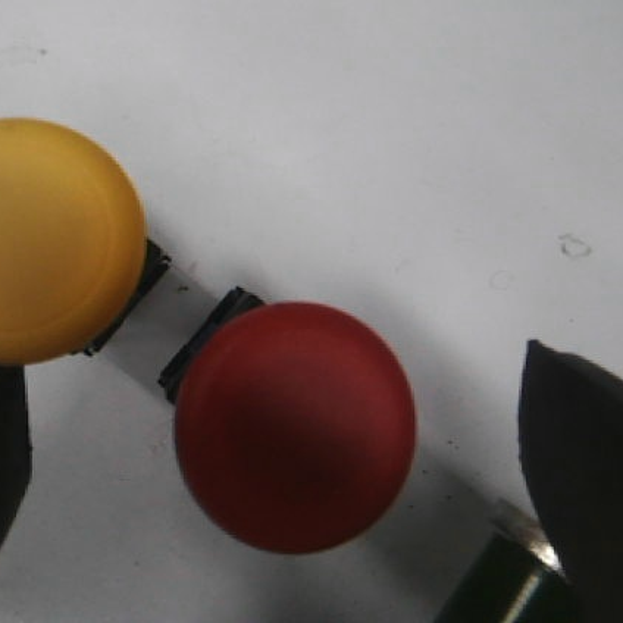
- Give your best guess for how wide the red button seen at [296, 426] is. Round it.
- 4 cm
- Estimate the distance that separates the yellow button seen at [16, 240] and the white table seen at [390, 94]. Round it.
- 12 cm
